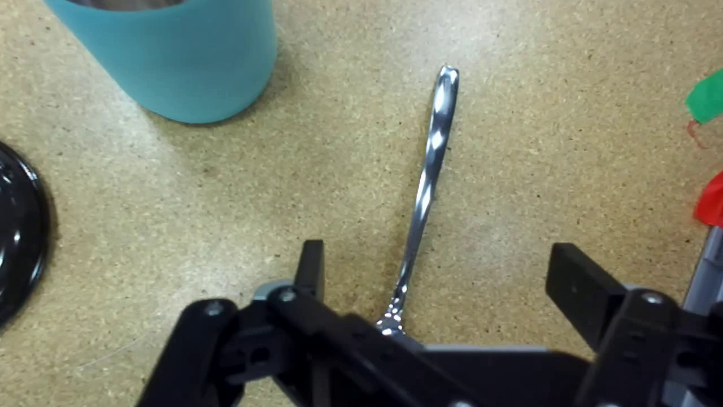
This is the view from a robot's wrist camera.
Distance from the spoon near (431,169) to pixel (49,21)? Use centimetres. Tell me briefly.
~22.9 cm
I'm wondering how far pixel (273,106) is from pixel (25,162). Use centimetres. Tell me briefly.
About 12.8 cm.
How distant is pixel (296,203) from pixel (391,102)? Use centimetres. Tell me briefly.
About 8.5 cm apart.
camera to the spoon near (431,169) distance pls
Use centimetres. Tell me briefly.
Estimated at 24.0 cm.
Pixel (49,21) — depth? Use centimetres. Tell me briefly.
23.1 cm from the camera.
How much distance separates the camera from pixel (151,133)? Use centimetres. Tell me briefly.
23.0 cm.
Estimate the distance from the camera to pixel (273,106). Use centimetres. Tell me briefly.
Looks like 24.2 cm.
